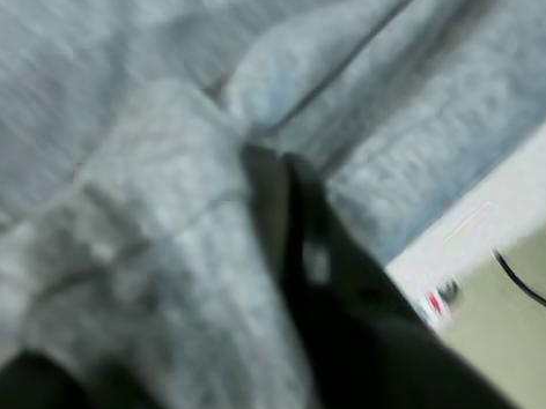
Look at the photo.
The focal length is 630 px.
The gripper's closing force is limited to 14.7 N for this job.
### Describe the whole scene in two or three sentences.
A blurry close-up shows rumpled grey-blue fabric filling most of the view, with a dark shape in front of it at the bottom. On the right there is a white edge beside a pale greenish surface, with a small red and white item and a thin black line.

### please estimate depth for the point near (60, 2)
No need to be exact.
22 centimeters

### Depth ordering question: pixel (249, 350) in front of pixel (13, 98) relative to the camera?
yep

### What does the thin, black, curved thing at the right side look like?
A cable or cord

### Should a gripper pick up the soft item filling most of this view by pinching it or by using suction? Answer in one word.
Pinching

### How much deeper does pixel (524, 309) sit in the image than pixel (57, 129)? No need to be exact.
98 centimeters

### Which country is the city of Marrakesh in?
Marrakesh is in Morocco.

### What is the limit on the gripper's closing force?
The closing force is limited to 14.7 N.

